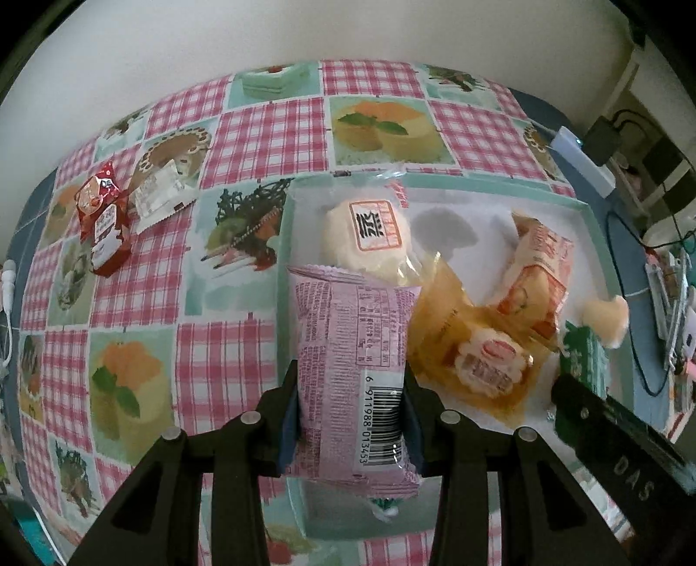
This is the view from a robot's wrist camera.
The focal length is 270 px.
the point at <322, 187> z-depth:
0.17 m.
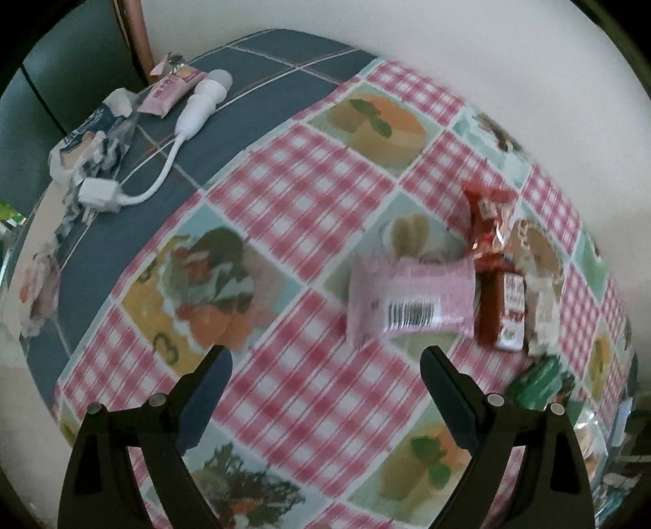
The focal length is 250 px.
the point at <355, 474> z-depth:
0.15 m.
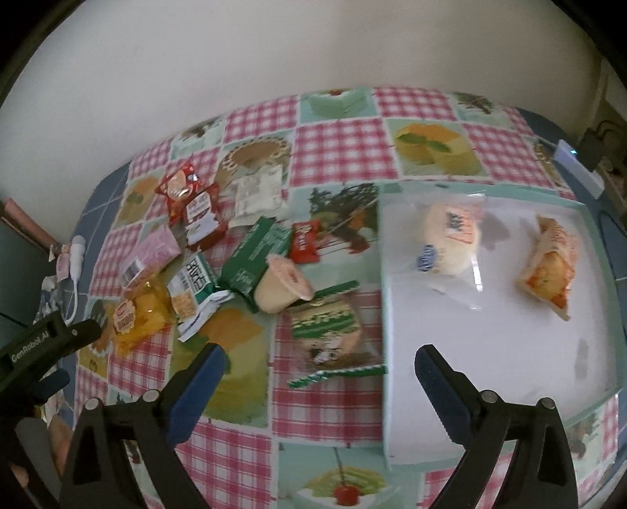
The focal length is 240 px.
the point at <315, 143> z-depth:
0.28 m.
